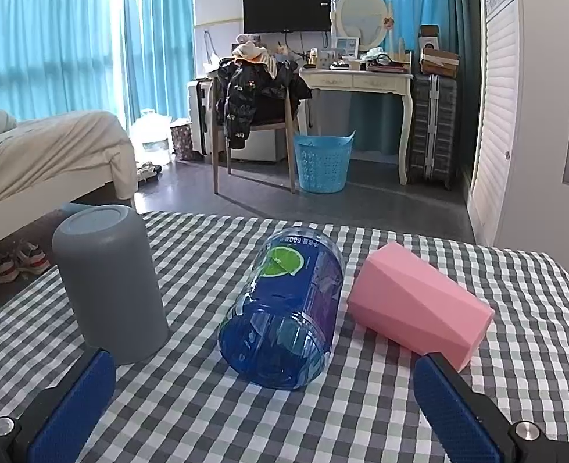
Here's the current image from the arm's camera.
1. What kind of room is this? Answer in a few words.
A bedroom
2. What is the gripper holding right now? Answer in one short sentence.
The gripper is not holding anything.
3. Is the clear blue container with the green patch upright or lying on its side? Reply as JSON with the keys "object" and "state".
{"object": "clear blue container", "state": "lying on its side"}
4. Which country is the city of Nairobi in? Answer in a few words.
Kenya
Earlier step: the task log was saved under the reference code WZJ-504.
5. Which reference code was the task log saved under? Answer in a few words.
WZJ-504
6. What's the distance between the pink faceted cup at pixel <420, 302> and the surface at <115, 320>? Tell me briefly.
It's about 20.3 cm.
